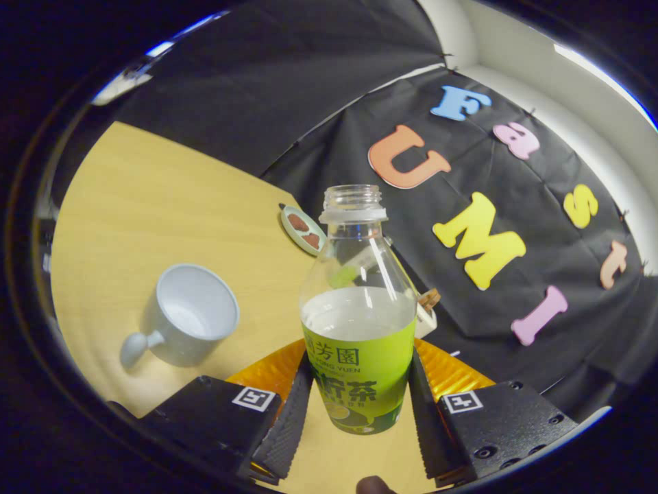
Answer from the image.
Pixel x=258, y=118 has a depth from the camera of 704 millimeters.
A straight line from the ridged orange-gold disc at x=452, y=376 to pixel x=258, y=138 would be 1007 millimeters long.
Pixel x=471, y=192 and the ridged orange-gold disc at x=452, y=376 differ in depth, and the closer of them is the ridged orange-gold disc at x=452, y=376.
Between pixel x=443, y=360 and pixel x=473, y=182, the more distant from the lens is pixel x=473, y=182.
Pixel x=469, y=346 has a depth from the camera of 609 millimeters.
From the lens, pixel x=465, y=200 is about 692 millimeters away.
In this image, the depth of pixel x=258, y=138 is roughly 795 millimeters.
